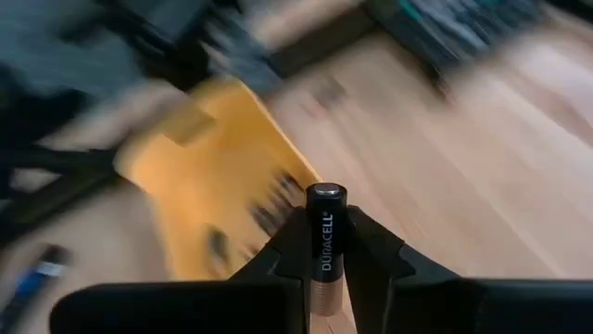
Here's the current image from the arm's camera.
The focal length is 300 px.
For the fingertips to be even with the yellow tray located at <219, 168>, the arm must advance 7.9 inches.
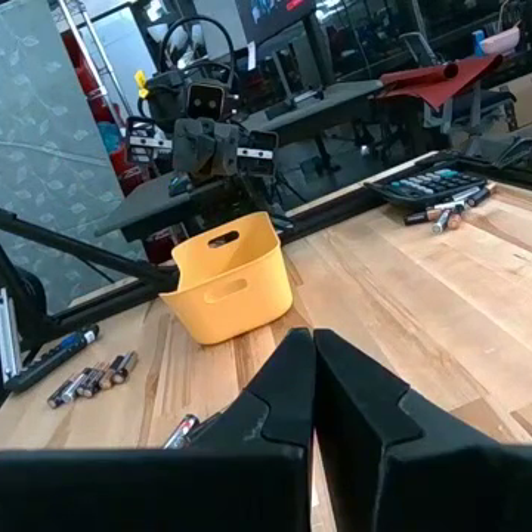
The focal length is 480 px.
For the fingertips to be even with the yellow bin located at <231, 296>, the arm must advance 14.6 inches.
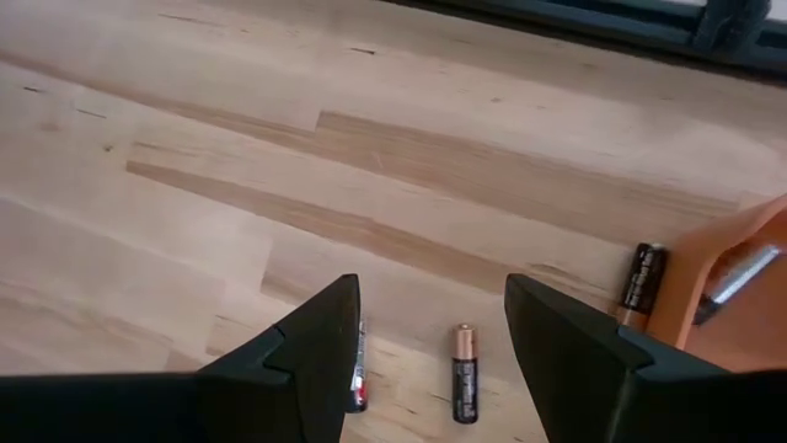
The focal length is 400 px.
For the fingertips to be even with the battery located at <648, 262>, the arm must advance 3.2 inches.
